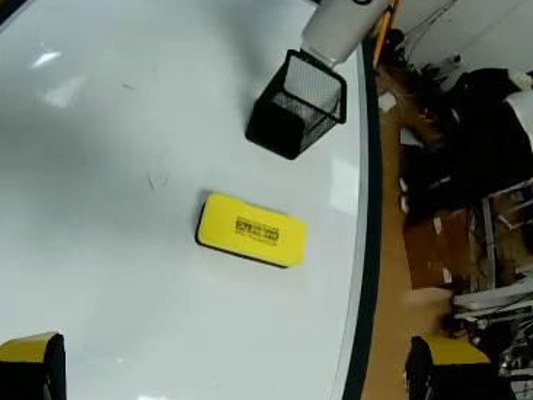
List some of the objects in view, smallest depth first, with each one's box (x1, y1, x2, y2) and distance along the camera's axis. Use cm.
1. yellow whiteboard eraser: [195, 193, 307, 268]; 29.3 cm
2. black mesh pen holder: [246, 51, 347, 160]; 35.5 cm

